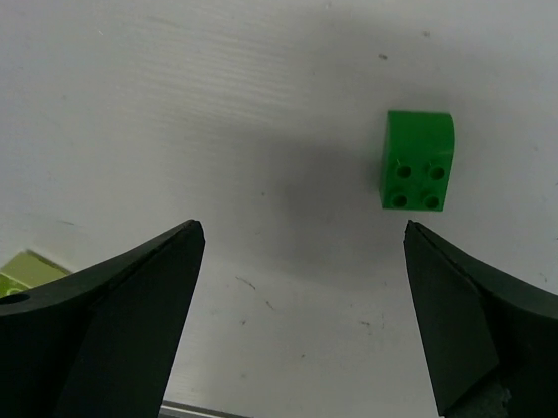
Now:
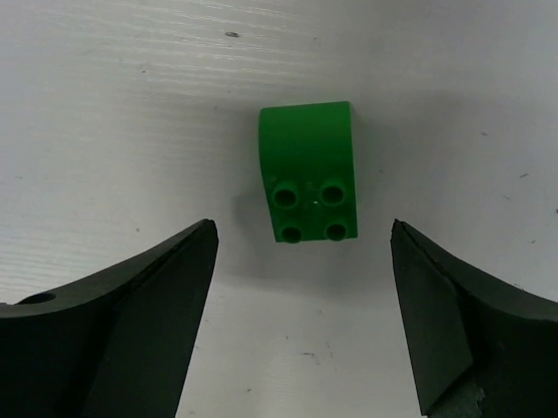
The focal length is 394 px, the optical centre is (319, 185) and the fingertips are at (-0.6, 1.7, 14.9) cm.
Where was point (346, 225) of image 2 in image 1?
[439, 198]
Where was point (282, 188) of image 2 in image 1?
[403, 165]
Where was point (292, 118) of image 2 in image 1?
[412, 121]
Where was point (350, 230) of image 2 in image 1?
[441, 202]
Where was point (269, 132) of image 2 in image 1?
[396, 129]
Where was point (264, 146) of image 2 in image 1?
[392, 138]
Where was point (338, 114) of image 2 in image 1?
[444, 121]
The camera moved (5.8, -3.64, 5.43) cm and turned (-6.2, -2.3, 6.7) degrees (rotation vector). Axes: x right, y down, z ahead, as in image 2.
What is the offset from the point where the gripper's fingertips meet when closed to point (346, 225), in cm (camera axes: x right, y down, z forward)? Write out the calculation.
Same point in image 1: (439, 198)
Lens distortion: small
Without the rotation = (439, 198) rotated by (6.2, 2.3, -6.7) degrees = (455, 140)
Parallax in x = 455 - 346 = 109 px
Pixels from centre = 455 - 319 = 136 px
Depth = (focal length × move right - pixels from centre × move ahead) / parallax = (394 × 5.8 - 136 × 5.43) / 109 = (2285.2 - 738.48) / 109 = 1546.72 / 109 = 14.2 cm
Right of the camera = (x - centre x) × depth / focal length = (346 - 319) × 14.2 / 394 = 1.0 cm
Down from the camera = (y - centre y) × depth / focal length = (225 - 185) × 14.2 / 394 = 1.4 cm
Offset = (right, down, depth) - fingertips = (1.0, 1.4, 14.2) - (-0.6, 1.7, 14.9) = (1.6, -0.3, -0.7) cm
Between the fingers? yes
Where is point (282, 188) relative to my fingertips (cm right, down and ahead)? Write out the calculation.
Same point in image 1: (403, 165)
Lens distortion: small
Without the rotation = (403, 165) rotated by (6.2, 2.3, -6.7) degrees = (415, 111)
Parallax in x = 415 - 282 = 133 px
Pixels from centre = 415 - 319 = 96 px
Depth = (focal length × move right - pixels from centre × move ahead) / parallax = (394 × 5.8 - 96 × 5.43) / 133 = (2285.2 - 521.28) / 133 = 1763.92 / 133 = 13.3 cm
Right of the camera = (x - centre x) × depth / focal length = (282 - 319) × 13.3 / 394 = -1.2 cm
Down from the camera = (y - centre y) × depth / focal length = (188 - 185) × 13.3 / 394 = 0.1 cm
Offset = (right, down, depth) - fingertips = (-1.2, 0.1, 13.3) - (-0.6, 1.7, 14.9) = (-0.6, -1.6, -1.6) cm
Between the fingers? no
